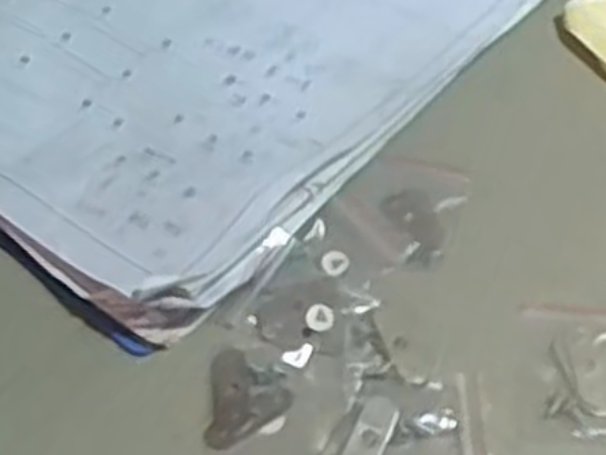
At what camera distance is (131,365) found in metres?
0.40

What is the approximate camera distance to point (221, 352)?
1.316 ft

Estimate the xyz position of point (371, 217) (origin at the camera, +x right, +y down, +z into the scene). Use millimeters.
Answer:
(27, -4, 437)

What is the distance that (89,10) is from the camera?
19.72 inches

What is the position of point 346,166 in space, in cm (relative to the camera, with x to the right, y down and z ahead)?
(1.8, -2.5, 43.9)

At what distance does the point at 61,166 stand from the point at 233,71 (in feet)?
0.28

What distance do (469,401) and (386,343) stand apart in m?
0.04

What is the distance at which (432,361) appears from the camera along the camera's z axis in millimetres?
394

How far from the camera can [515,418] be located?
379mm

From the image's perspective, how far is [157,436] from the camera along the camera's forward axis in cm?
38.3

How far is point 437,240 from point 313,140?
6.4 centimetres

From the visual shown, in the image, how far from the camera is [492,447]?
37.2 cm

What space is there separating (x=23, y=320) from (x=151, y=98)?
11.4 centimetres

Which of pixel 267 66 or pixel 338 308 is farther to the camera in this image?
pixel 267 66

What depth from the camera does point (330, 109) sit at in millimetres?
455

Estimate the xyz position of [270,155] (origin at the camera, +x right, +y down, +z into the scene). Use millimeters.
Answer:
(-13, -29, 436)

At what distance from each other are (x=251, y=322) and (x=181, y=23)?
0.524 ft

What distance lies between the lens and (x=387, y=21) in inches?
19.38

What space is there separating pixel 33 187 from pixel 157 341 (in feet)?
0.29
